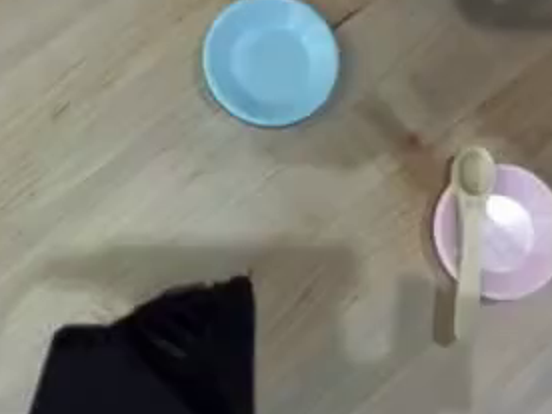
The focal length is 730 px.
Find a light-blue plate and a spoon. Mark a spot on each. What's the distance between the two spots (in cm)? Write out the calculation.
Light-blue plate: at (269, 43), depth ≈ 43.1 cm
Spoon: at (473, 173), depth ≈ 42.4 cm
Offset in the image plane ≈ 14.2 cm
Depth offset = 43.1 − 42.4 = 0.7 cm
Distance = √(offset in the image plane² + depth offset²) = √(14.2² + 0.7²) = 14.2 cm
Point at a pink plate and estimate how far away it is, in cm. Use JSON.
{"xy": [527, 229], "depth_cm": 42.9}
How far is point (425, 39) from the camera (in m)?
0.445
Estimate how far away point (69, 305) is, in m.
0.406
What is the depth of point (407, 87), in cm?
44.0
